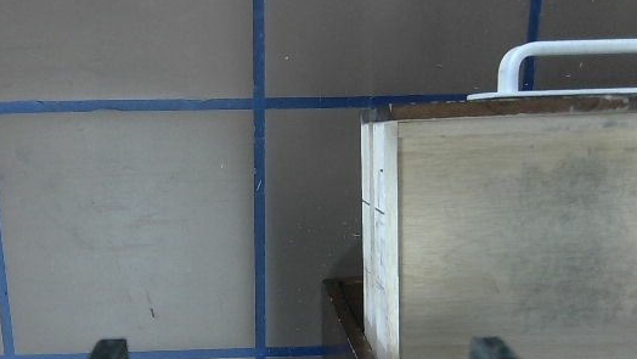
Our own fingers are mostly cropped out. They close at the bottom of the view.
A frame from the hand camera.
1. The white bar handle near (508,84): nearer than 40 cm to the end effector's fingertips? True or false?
True
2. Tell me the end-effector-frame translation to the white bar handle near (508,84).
Right 13.8 cm, up 7.2 cm and forward 21.3 cm
